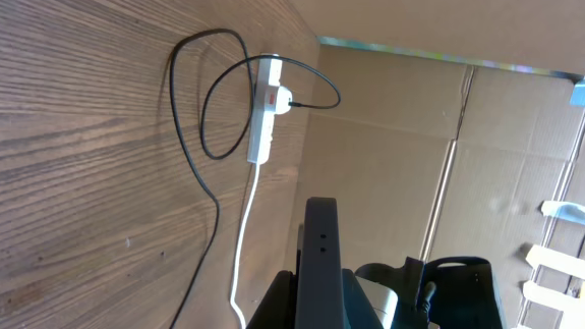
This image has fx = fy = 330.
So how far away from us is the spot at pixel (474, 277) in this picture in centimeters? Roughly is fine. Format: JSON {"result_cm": 23}
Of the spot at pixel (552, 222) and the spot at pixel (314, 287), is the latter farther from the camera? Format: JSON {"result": false}
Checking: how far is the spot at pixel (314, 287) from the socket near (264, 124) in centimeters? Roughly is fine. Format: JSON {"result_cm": 57}
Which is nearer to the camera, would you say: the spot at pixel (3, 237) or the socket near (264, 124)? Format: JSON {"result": "spot at pixel (3, 237)"}
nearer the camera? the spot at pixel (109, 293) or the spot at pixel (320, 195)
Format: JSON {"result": "spot at pixel (109, 293)"}
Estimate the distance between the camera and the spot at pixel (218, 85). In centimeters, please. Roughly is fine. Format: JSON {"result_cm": 49}
